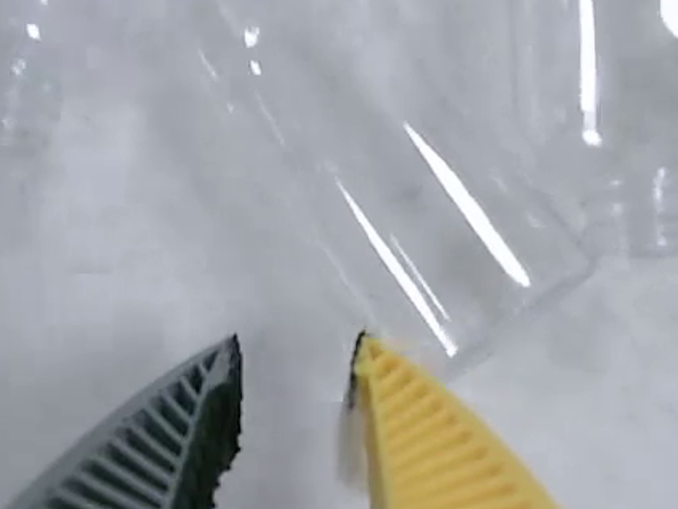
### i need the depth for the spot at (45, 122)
18.2 cm

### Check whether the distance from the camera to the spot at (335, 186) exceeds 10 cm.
yes

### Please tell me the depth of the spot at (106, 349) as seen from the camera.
16.5 cm

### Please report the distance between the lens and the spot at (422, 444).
10.6 cm

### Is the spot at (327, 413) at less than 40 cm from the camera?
yes

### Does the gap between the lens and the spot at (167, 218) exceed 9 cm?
yes

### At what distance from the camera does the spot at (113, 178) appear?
17.6 cm

